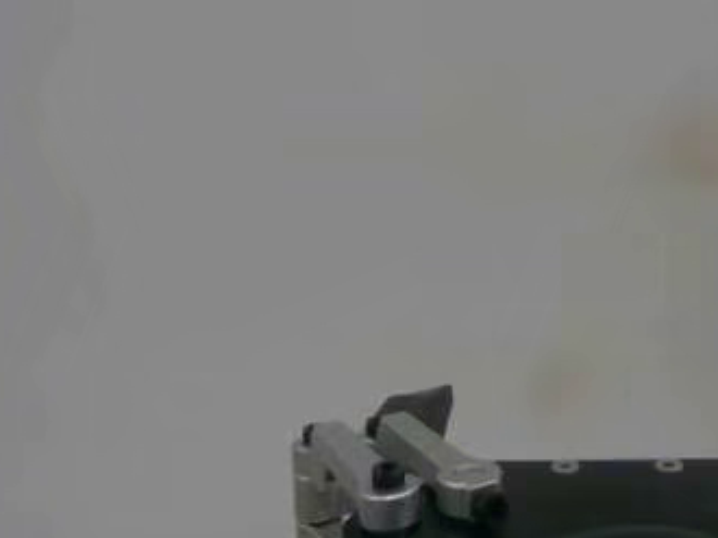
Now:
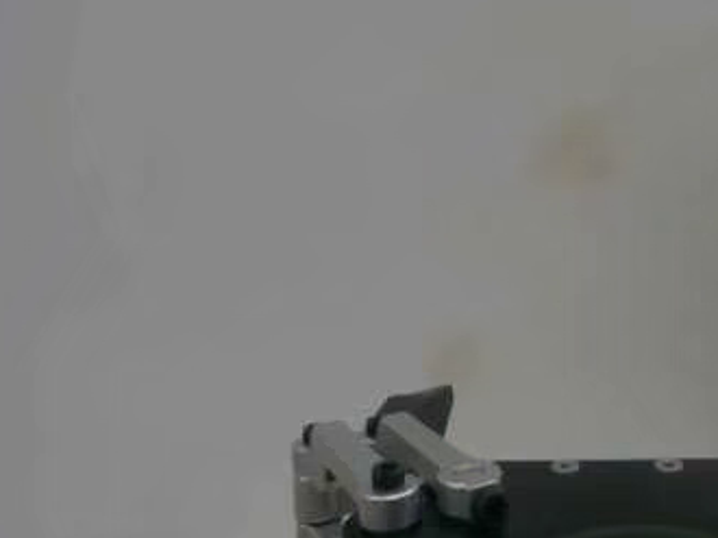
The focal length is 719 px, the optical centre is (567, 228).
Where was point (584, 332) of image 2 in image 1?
[689, 350]
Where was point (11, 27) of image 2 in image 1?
[121, 30]
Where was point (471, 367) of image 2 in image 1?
[566, 382]
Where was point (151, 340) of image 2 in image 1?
[246, 343]
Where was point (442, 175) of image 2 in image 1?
[540, 178]
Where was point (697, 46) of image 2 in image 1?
out of view
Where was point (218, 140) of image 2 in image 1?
[313, 141]
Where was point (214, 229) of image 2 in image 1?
[308, 232]
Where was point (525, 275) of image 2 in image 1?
[626, 287]
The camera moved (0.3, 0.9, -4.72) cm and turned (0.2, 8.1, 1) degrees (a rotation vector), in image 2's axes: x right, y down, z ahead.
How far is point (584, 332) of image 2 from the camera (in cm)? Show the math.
In image 1: (689, 350)
Lens distortion: small
Without the rotation = (689, 350) rotated by (-0.2, -8.1, -1) degrees = (588, 350)
Disparity in y = 350 − 332 = 18 px
Pixels from centre = 350 − 228 = 122 px
Depth = (focal length × move down − pixels from centre × move ahead) / disparity = (719 × 0.9 − 122 × (-4.72)) / 18 = (647.1 − (-575.84)) / 18 = 1222.94 / 18 = 67.9 cm
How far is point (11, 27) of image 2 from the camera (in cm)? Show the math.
In image 1: (121, 30)
Lens distortion: too large to triangulate
Depth ≈ 56.2 cm
